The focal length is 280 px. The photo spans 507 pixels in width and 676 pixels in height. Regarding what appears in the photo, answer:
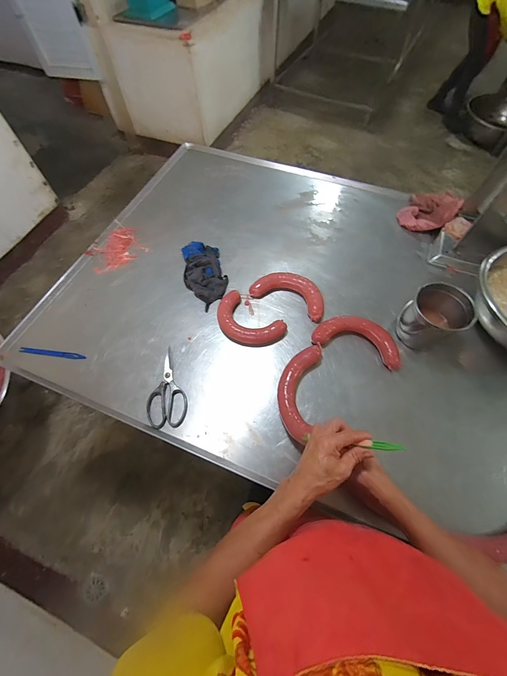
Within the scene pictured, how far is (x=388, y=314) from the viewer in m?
0.77

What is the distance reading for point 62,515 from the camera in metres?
1.21

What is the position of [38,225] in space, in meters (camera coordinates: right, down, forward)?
(-1.456, -0.763, 1.882)

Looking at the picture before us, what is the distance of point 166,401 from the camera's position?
0.67 meters

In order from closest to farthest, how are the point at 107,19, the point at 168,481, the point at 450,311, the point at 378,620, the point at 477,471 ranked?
the point at 378,620, the point at 477,471, the point at 450,311, the point at 168,481, the point at 107,19

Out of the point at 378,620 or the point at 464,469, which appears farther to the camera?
the point at 464,469

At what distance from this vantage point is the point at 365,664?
0.586ft

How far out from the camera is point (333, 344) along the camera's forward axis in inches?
28.77

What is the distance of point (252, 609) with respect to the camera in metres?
0.23

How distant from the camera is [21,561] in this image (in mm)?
1039

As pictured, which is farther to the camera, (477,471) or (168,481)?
(168,481)

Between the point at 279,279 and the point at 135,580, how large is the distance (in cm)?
124.0

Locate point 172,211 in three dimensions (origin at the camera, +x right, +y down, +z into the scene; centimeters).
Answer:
(-28.4, -44.1, 97.2)

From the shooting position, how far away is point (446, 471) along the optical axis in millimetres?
618

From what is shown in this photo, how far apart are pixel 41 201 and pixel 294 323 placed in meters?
2.08

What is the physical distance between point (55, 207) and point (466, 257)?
238.1 centimetres

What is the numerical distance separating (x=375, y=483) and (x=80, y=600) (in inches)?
48.47

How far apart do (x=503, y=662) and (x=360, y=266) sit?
2.724ft

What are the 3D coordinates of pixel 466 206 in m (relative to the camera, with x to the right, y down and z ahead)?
(0.671, -0.413, 0.876)

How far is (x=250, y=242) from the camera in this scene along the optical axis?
0.92 meters

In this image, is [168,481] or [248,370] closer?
[248,370]

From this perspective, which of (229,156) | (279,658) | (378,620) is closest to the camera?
(279,658)

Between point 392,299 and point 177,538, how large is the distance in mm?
1234
